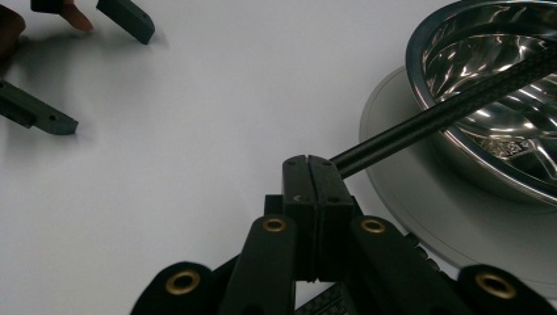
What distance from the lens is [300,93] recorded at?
0.20m

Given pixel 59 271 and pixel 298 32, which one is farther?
pixel 298 32

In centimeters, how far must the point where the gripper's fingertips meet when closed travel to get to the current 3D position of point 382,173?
6.8

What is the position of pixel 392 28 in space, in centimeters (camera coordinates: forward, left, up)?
(23.3, -9.4, 10.6)

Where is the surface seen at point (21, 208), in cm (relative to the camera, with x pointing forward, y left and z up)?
(15.9, 14.4, -2.9)

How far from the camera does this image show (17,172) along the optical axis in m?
0.17

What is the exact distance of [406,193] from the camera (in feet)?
0.50

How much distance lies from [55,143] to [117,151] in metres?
0.04

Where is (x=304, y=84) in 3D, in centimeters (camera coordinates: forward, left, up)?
(20.2, -1.8, 5.1)

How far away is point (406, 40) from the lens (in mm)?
225

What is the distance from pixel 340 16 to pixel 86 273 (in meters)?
0.25

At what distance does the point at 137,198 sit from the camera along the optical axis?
0.16 metres

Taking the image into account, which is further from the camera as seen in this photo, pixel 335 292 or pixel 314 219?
pixel 335 292

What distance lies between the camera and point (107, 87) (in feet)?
0.68

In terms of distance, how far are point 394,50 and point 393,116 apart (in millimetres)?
71

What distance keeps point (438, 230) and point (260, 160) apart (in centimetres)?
10.0

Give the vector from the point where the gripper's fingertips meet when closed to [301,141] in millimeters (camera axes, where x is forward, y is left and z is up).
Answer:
(64, -6, 17)

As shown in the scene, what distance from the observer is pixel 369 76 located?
0.20 metres

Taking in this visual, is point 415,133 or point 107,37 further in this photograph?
point 107,37

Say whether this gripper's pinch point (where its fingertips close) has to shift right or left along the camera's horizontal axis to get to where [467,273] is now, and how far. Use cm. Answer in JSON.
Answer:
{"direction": "right", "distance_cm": 2.7}

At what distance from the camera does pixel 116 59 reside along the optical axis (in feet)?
0.74

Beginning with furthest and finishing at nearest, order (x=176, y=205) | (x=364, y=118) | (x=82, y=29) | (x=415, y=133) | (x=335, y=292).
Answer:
(x=82, y=29)
(x=364, y=118)
(x=176, y=205)
(x=335, y=292)
(x=415, y=133)

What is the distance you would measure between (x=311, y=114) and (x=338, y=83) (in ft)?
0.12

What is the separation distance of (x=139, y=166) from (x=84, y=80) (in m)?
0.10

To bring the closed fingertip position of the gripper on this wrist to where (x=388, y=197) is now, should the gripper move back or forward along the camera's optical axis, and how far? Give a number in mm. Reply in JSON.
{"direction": "forward", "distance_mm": 39}

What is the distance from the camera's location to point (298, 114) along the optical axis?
0.615 feet

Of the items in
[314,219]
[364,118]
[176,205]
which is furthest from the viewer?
[364,118]
